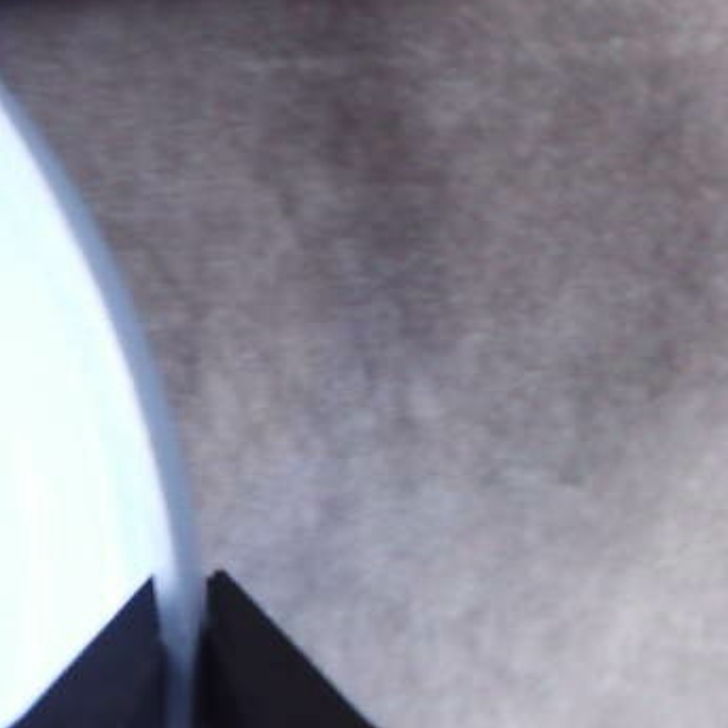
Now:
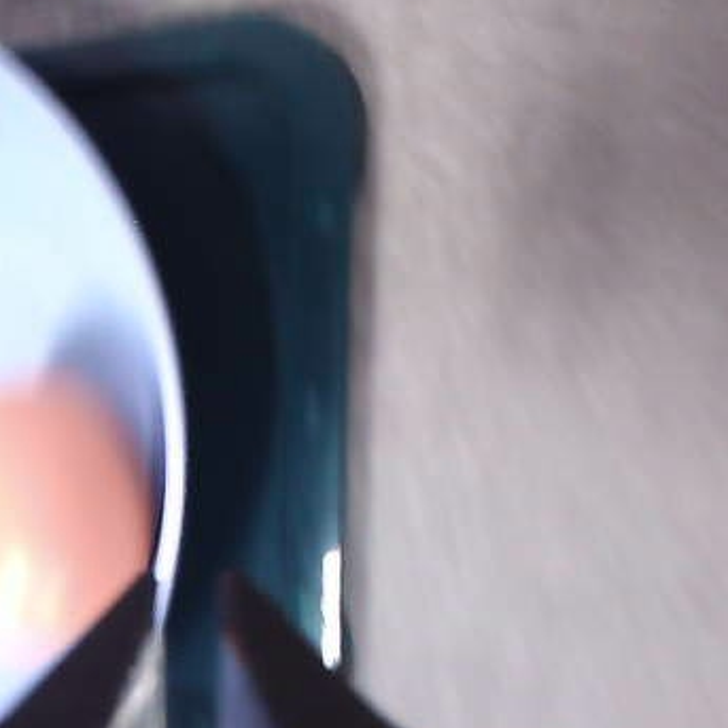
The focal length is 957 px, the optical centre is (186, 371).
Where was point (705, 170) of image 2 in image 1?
out of view
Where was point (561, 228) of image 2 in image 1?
out of view
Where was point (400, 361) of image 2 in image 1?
out of view
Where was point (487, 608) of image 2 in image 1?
out of view
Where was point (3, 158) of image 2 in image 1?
out of view
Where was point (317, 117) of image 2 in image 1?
out of view
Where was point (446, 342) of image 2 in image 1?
out of view
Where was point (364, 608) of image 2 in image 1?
out of view
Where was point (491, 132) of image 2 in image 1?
out of view
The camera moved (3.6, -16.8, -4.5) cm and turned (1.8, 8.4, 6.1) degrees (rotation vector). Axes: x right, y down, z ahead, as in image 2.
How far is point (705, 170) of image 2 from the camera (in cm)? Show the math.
Match in image 1: out of view, so can't triangulate
Estimated depth ≈ 15.8 cm
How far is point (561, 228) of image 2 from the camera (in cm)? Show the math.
Match in image 1: out of view, so can't triangulate
Estimated depth ≈ 17.0 cm
